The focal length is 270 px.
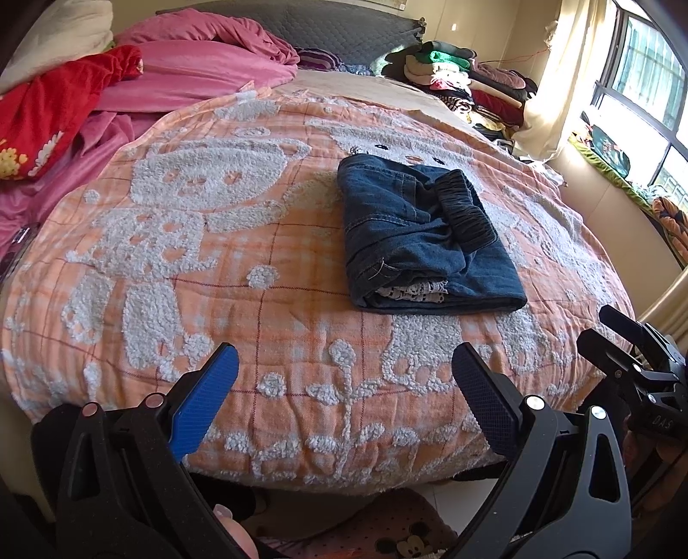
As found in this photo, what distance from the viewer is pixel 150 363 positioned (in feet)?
0.47

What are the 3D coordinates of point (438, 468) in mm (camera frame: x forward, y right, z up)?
(170, 81, -164)

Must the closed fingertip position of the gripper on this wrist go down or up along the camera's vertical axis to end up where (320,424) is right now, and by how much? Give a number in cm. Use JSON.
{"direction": "down", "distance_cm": 6.4}

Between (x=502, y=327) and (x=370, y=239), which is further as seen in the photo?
(x=502, y=327)

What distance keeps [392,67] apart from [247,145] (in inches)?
77.71

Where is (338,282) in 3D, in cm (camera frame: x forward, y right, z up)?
(21.0, -0.4, -0.6)

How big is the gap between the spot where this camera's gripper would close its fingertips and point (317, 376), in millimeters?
53

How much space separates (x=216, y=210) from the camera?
0.25 metres

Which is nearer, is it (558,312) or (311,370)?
(311,370)

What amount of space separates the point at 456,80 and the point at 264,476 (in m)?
2.04

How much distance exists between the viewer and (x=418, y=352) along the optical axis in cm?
19.2

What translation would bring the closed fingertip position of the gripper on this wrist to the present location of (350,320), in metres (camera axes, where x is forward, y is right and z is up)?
(0.065, 0.006, 0.001)

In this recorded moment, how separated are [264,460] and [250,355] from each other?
7.6cm

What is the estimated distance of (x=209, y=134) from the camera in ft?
1.27

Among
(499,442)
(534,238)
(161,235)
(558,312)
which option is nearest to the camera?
(499,442)

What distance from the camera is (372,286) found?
0.18 meters

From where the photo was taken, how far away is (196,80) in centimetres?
43.4

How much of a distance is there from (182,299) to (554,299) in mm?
395

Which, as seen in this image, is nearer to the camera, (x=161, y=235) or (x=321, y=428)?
(x=321, y=428)

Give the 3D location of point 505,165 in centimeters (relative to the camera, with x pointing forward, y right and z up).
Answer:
(51.9, 39.6, 26.6)

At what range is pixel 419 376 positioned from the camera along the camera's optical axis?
0.18m

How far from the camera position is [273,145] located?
1.113 ft

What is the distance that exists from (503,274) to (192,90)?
705 millimetres

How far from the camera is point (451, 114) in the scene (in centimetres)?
97.7

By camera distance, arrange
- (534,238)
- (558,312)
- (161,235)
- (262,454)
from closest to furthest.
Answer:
(262,454) → (161,235) → (558,312) → (534,238)

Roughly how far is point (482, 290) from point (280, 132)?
414 mm

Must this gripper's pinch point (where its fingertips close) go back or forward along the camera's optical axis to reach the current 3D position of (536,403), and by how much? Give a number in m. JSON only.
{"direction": "back", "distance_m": 0.072}
